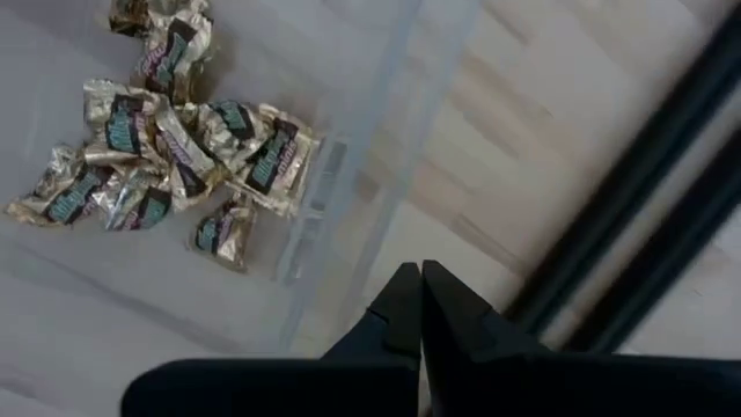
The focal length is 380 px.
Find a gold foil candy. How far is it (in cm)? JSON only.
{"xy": [48, 204], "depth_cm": 19.8}
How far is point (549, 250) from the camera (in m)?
0.241
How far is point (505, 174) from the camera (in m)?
0.229
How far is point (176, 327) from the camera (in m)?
0.230
